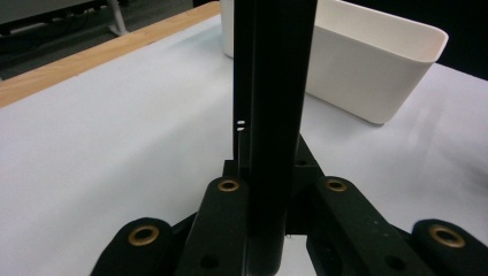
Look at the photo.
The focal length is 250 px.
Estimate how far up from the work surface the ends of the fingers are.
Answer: 12.4 cm
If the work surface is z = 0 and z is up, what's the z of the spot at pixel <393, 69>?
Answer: 8.1 cm
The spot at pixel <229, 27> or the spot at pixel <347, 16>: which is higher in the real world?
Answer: the spot at pixel <347, 16>
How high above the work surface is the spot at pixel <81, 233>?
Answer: 0.0 cm
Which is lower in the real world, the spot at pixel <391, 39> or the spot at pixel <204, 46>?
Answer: the spot at pixel <204, 46>
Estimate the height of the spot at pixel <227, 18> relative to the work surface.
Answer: 6.8 cm
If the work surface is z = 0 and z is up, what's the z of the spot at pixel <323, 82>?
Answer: 3.0 cm
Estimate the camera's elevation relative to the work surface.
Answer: 21.2 cm
